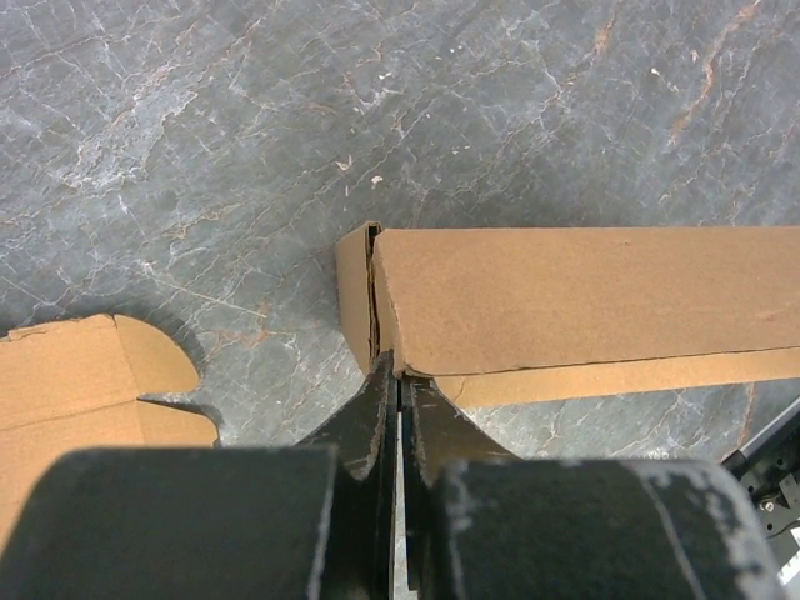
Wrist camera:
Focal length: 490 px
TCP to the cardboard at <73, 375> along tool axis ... 0.070 metres.
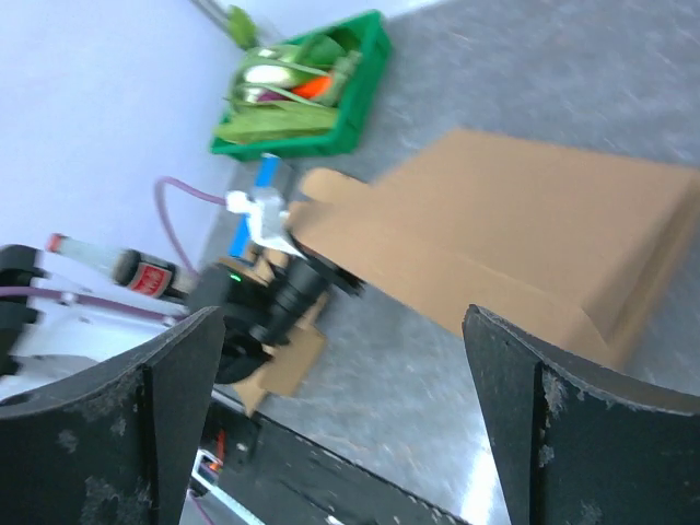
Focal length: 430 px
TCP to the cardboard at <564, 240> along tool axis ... 0.133 metres.
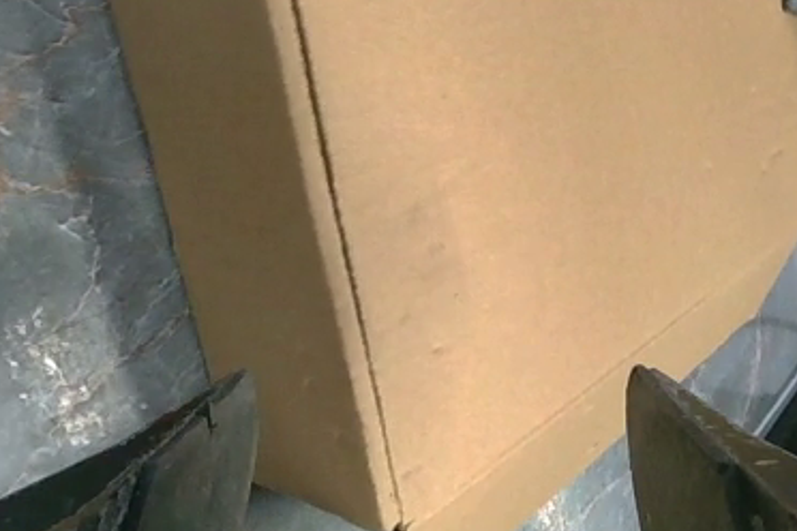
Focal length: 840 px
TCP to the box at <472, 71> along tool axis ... 0.077 metres.
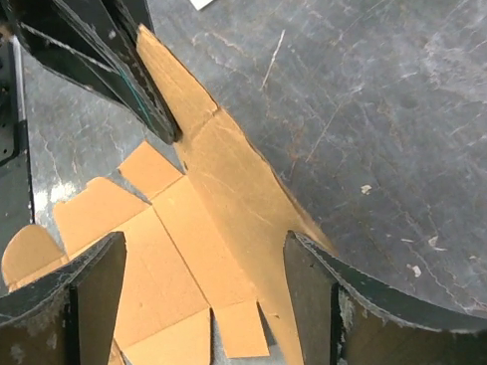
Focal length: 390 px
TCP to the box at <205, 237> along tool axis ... 0.112 metres.
